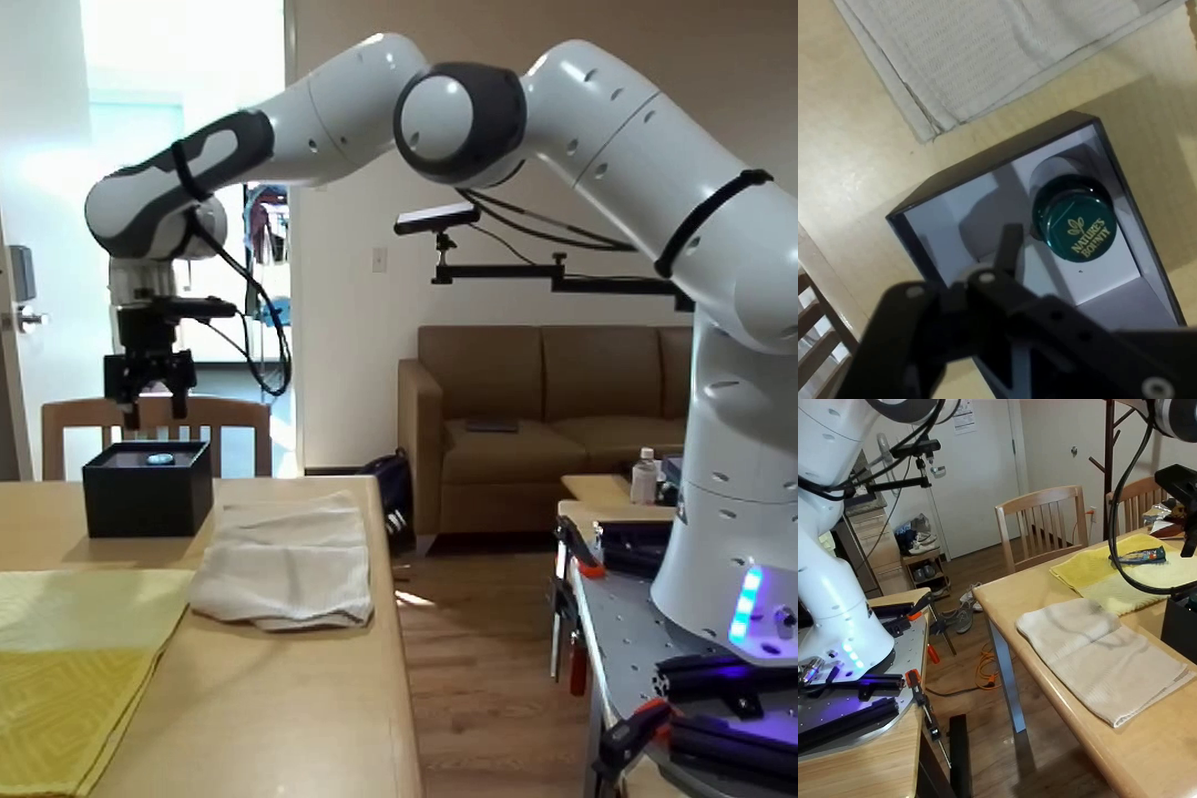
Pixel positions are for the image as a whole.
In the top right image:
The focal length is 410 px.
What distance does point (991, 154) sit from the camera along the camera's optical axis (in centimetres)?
26.7

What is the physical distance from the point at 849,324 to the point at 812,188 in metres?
0.116

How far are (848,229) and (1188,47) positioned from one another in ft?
0.969

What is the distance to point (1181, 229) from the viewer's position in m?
0.322

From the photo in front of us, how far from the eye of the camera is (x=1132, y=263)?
326 millimetres

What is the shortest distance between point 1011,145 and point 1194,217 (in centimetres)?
17.2

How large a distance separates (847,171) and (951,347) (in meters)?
0.238

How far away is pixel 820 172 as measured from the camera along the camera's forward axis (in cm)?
32.7

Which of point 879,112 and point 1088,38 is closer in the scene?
point 1088,38

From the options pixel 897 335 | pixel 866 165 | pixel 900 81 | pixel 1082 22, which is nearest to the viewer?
pixel 897 335

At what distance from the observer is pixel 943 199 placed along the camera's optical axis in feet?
1.058

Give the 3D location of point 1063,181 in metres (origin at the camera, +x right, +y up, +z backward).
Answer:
(0.039, 0.011, -0.235)

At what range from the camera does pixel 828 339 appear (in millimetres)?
605

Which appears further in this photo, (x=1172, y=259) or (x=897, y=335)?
(x=1172, y=259)

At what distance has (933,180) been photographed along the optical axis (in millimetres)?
285

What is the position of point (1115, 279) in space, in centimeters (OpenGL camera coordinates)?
(9.9, -6.8, -33.1)

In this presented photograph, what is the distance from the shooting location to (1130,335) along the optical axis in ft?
0.301

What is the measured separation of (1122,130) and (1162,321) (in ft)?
0.477

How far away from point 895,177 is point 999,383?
0.238m

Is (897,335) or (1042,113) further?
(1042,113)

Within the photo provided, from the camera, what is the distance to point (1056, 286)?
33.6 centimetres

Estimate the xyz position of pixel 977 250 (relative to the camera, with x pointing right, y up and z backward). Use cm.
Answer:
(-1.5, -4.1, -33.0)

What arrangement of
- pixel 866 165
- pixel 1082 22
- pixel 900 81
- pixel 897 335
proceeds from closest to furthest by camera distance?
pixel 897 335 < pixel 1082 22 < pixel 900 81 < pixel 866 165
